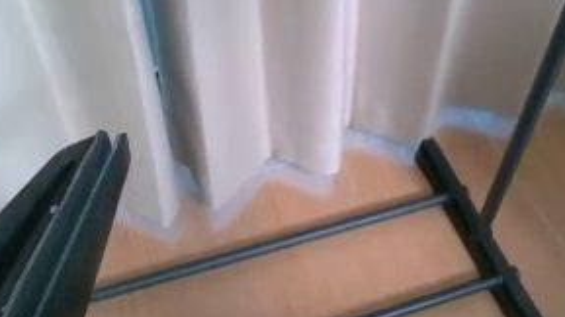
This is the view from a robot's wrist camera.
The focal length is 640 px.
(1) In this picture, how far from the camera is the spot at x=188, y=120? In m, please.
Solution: 0.870 m
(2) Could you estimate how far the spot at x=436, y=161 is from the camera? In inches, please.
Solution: 42.6 in
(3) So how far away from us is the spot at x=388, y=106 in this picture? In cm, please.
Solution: 105.5 cm
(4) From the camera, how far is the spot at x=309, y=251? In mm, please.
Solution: 1010 mm
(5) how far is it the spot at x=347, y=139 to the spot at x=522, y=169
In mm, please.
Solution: 317 mm
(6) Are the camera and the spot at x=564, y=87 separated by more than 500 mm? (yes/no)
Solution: yes
